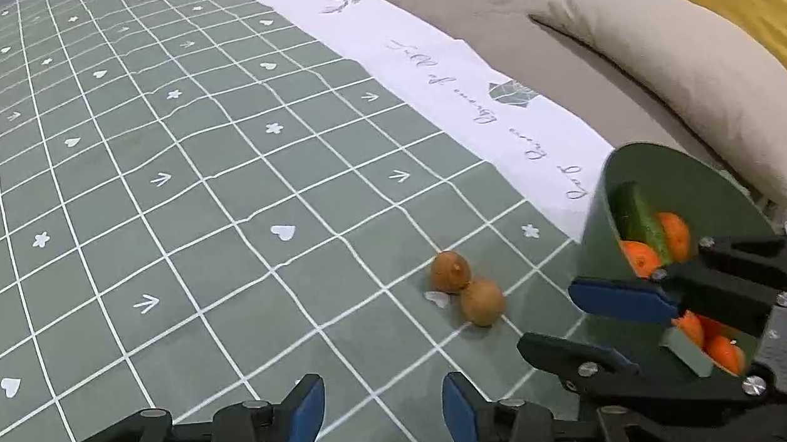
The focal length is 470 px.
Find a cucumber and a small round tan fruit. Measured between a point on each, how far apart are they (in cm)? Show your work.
Cucumber: pixel (636, 220), depth ≈ 28.3 cm
Small round tan fruit: pixel (482, 302), depth ≈ 26.2 cm
Gap in the image plane ≈ 12.6 cm
Depth gap = 28.3 - 26.2 = 2.1 cm
Straight-line distance = √(gap in the image plane² + depth gap²) = √(12.6² + 2.1²) = 12.8 cm
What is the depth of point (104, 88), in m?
0.359
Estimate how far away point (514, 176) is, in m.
0.363
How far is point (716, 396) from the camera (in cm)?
10.9
